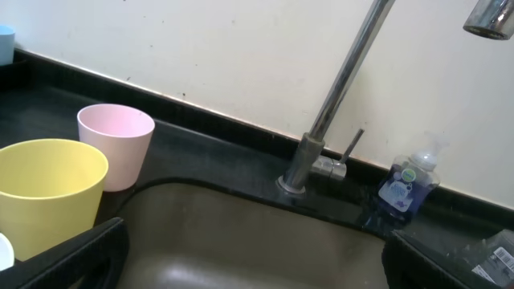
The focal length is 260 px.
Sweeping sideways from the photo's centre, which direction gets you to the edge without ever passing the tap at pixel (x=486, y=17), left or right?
left

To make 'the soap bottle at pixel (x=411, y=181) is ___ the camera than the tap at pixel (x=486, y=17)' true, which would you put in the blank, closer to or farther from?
farther from

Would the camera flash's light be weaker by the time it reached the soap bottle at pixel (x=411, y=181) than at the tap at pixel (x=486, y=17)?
yes

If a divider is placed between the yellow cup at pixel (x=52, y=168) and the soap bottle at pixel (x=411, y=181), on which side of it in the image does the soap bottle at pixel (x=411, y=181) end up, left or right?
right

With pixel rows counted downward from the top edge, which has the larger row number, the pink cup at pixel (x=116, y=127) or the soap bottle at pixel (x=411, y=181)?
the soap bottle

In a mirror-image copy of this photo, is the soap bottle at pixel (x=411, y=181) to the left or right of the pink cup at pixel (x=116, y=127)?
left

